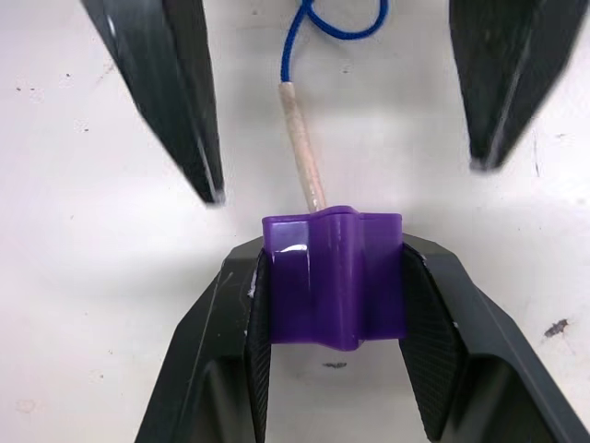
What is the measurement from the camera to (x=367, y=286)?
0.261ft

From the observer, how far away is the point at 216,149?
6.4 cm

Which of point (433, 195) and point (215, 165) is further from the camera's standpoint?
point (433, 195)

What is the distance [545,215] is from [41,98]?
156 mm

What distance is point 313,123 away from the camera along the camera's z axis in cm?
10.7

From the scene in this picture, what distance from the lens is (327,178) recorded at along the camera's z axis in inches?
4.08

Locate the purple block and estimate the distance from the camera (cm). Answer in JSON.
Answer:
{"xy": [333, 276], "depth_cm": 7.6}

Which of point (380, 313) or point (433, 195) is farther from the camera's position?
point (433, 195)

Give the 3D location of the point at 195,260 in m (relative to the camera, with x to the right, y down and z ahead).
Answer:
(-0.028, 0.012, 0.101)

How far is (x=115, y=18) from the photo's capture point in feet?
0.163

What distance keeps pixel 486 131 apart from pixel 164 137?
0.057m

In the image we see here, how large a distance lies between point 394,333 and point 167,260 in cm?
6.4

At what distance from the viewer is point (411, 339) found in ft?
0.252

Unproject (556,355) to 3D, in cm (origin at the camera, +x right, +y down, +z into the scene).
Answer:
(7.0, 3.6, 9.5)

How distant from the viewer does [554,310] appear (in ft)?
0.317

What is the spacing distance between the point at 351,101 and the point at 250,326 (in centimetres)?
7.4

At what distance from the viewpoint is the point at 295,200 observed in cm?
10.3
